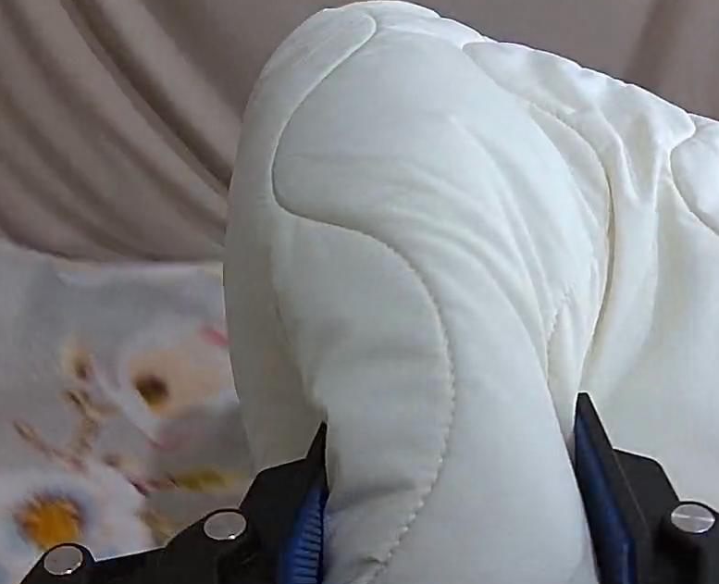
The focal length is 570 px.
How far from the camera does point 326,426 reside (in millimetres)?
105

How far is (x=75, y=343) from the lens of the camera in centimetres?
58.5

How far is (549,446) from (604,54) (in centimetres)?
68.3

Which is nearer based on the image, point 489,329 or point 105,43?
point 489,329

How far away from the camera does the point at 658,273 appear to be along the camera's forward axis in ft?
0.456

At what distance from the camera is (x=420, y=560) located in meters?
0.083

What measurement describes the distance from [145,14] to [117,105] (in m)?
0.103

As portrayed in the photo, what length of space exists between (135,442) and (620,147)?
1.712ft

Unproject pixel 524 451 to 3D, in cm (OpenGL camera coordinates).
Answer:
(2.7, -2.7, -9.2)

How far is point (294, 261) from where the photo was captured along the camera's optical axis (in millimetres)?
120

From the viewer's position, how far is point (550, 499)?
0.088 meters

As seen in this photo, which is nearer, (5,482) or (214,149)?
(5,482)

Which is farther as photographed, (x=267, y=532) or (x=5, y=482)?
(x=5, y=482)

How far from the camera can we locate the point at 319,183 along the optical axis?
0.123m

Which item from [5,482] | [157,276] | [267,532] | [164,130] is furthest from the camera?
[157,276]

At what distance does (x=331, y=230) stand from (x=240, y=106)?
1.671ft

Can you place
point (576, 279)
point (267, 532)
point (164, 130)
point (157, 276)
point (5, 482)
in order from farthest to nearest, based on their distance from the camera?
point (157, 276) > point (164, 130) > point (5, 482) > point (576, 279) > point (267, 532)

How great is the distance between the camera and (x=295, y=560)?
8.2cm

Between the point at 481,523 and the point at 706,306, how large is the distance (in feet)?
0.310

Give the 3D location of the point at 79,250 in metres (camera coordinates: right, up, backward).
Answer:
(-0.362, 0.049, -0.665)

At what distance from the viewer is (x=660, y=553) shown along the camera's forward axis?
0.240 ft

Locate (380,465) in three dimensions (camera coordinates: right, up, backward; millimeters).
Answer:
(3, -30, -94)

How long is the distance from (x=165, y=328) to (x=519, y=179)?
1.867 feet
